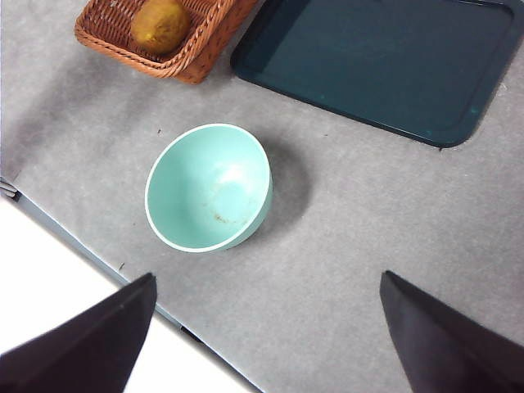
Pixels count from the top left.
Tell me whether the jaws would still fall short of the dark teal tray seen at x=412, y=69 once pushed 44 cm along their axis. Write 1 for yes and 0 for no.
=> 0
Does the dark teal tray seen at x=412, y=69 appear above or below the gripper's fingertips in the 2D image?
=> Above
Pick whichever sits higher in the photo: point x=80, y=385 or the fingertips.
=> The fingertips
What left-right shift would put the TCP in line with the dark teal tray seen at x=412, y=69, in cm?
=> Right 13.7 cm
